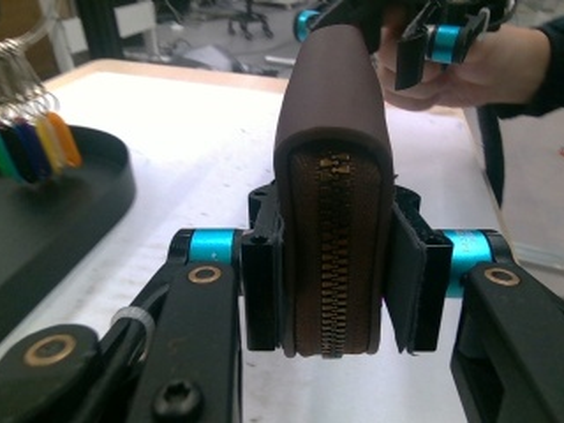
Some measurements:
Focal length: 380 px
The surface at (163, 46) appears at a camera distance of 2.65m.
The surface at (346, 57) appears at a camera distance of 0.11m.
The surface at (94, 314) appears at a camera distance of 0.22m.
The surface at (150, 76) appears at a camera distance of 0.55m.
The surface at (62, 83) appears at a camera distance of 0.51m.
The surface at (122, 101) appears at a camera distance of 0.47m.
